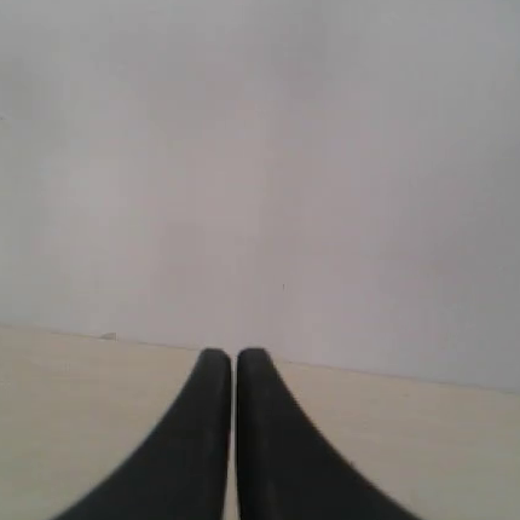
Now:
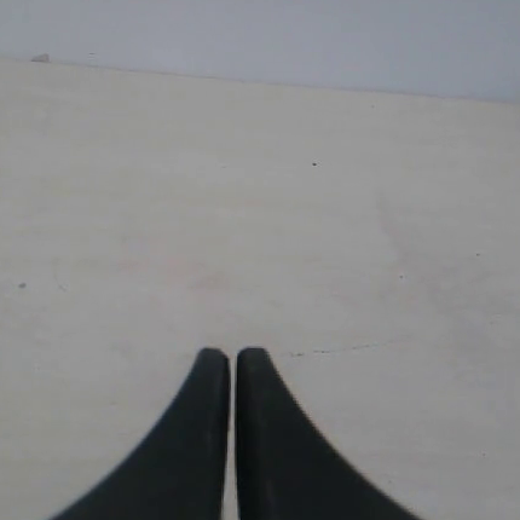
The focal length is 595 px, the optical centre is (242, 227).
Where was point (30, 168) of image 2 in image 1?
[99, 460]
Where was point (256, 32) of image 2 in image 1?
[304, 320]
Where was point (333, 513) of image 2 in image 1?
on the gripper
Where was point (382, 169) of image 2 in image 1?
[425, 469]
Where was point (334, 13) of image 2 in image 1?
[372, 308]
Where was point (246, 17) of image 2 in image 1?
[294, 308]
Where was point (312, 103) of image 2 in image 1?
[356, 386]
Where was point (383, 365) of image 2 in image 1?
out of view
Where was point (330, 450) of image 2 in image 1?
on the gripper
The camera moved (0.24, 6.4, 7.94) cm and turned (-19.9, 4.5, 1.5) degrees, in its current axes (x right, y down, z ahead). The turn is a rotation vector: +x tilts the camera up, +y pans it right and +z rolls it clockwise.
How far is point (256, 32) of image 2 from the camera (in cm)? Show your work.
Match in image 1: (304, 320)
Lens distortion: small
Without the rotation = (304, 320) rotated by (19.9, -4.5, -1.5) degrees = (257, 110)
Parallax in y = 110 - 32 = 78 px
Pixels from centre = 110 - 227 = -117 px
Depth = (focal length * move down - pixels from centre * move ahead) / parallax = (595 * 6.4 - (-117) * 7.94) / 78 = (3808 - (-928.98)) / 78 = 4736.98 / 78 = 60.7 cm
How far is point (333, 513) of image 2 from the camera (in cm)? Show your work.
Match in image 1: it moves with the camera, so can't triangulate
Depth by eye ~ 6.5 cm
